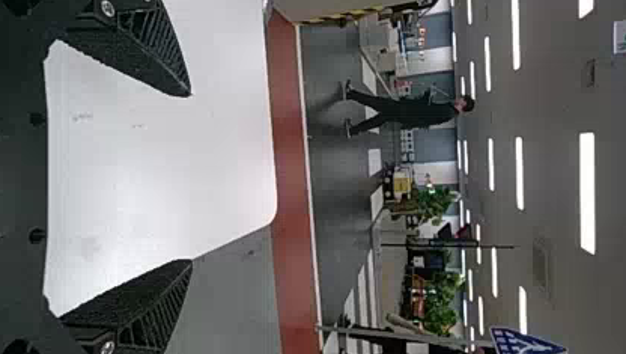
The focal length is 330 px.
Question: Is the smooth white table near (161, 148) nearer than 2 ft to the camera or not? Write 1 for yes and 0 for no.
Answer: 1

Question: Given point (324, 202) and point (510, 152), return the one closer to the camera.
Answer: Point (324, 202).

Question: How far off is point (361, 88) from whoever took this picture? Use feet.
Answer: About 21.3 ft.

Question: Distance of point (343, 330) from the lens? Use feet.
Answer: About 9.8 ft.

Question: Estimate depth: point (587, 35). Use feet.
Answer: I'd estimate 10.5 ft.

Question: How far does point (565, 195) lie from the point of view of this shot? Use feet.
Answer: 12.8 ft, roughly.

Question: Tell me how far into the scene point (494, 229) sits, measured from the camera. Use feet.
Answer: That's 26.1 ft.

